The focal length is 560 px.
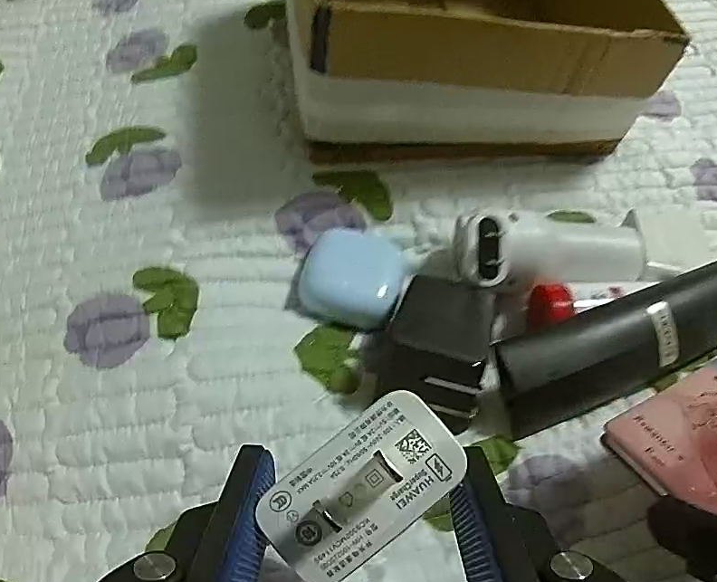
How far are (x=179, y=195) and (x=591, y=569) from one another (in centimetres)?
27.6

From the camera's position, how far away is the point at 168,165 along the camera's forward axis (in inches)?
12.02

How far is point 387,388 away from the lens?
0.216 meters

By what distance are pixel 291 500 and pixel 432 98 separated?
0.745 ft

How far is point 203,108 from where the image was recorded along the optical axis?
0.330 metres

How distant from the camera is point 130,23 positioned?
366 millimetres

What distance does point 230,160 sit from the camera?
0.309 meters

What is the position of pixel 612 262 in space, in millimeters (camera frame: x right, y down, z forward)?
(128, -16, 262)

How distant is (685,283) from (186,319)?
0.236 metres

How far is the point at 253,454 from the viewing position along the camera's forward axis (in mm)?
109

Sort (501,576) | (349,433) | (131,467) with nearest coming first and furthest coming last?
(501,576), (349,433), (131,467)

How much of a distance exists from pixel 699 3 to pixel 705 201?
0.911 feet

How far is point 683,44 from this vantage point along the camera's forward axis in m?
0.254

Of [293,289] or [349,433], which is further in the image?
[293,289]

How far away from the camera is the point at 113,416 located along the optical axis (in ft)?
0.719

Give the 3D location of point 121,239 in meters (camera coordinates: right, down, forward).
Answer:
(-0.125, -0.028, 0.277)

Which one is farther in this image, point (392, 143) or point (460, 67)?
point (392, 143)

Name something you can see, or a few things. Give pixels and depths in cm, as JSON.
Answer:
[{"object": "light blue earbud case", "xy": [350, 281], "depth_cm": 26.0}, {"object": "open cardboard box", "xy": [473, 37], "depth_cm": 23.7}, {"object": "white charger", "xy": [359, 499], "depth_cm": 9.4}, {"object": "black cylinder", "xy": [626, 345], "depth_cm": 21.3}, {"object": "black plug adapter", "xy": [441, 336], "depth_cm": 21.5}, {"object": "flowered quilt", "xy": [65, 245], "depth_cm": 27.4}]
